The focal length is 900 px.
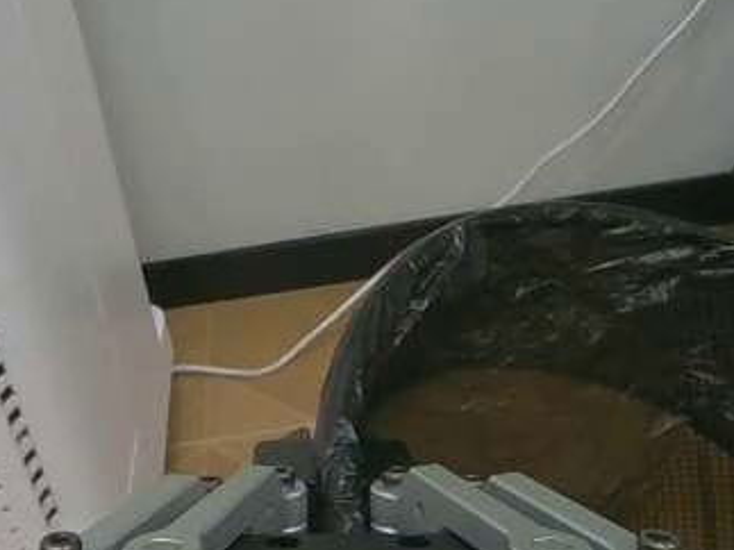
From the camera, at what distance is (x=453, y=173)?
95.3 cm

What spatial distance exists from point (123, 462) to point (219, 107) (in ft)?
1.440

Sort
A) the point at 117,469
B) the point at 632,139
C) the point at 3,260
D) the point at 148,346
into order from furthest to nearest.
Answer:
the point at 632,139, the point at 148,346, the point at 117,469, the point at 3,260

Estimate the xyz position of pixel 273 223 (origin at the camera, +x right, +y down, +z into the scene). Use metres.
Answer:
(-0.101, -0.055, 0.956)

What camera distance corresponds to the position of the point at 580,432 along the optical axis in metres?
0.326

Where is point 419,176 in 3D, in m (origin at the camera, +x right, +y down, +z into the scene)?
(0.053, -0.104, 0.950)

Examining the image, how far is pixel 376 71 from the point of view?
88.6 cm

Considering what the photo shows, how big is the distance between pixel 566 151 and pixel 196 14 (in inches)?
16.03

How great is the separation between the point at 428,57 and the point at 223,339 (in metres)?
0.351

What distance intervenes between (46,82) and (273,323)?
18.57 inches

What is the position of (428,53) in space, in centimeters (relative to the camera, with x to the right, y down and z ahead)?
(5.9, -21.8, 88.4)

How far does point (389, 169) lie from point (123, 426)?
46.8cm

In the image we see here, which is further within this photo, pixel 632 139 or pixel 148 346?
pixel 632 139

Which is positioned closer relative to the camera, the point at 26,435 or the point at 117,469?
the point at 26,435

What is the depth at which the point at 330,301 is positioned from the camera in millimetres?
962

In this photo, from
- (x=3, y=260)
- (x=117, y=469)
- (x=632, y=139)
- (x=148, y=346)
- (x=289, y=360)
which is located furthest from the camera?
(x=632, y=139)

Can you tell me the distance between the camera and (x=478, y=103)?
3.008ft

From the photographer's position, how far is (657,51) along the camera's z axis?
0.911 m

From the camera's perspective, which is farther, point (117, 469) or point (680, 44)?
point (680, 44)

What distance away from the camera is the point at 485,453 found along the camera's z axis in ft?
1.059

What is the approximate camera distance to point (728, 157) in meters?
0.982

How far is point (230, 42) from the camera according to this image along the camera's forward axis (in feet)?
2.793

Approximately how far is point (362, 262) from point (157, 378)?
33.1cm
